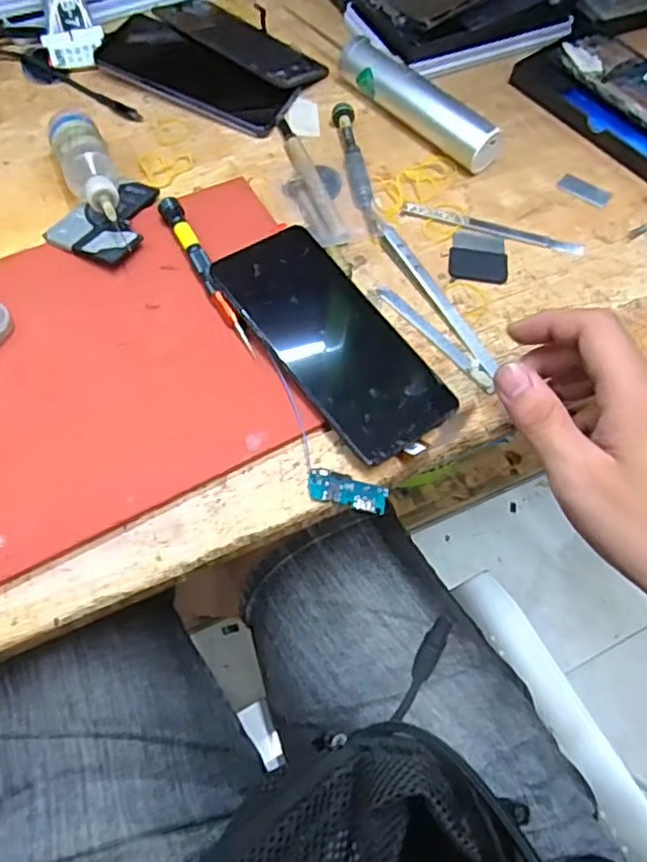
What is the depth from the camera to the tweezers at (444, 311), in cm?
41.6
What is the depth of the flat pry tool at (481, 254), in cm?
44.0
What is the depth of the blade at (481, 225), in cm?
45.2
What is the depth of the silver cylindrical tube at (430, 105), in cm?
48.7
